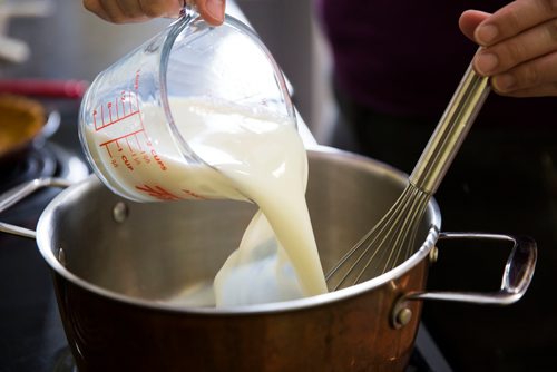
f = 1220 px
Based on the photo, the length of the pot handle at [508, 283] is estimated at 0.09 meters.
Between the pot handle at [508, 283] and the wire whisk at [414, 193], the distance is 0.11 meters.
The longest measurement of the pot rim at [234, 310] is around 0.22 meters.
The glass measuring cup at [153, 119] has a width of 0.12 meters.
